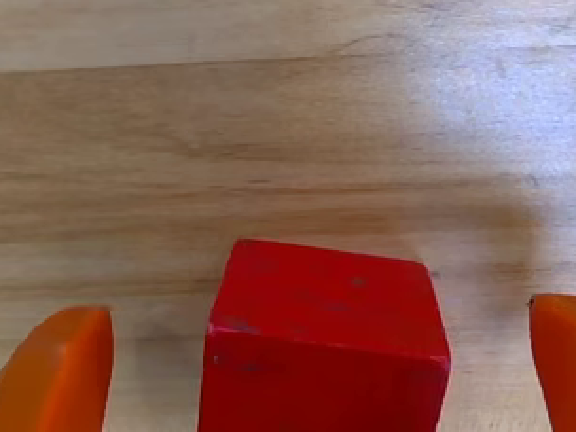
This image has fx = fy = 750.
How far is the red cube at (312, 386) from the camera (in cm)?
11.6
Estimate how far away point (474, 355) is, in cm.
16.4
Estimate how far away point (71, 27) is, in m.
0.141
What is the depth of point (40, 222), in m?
0.158
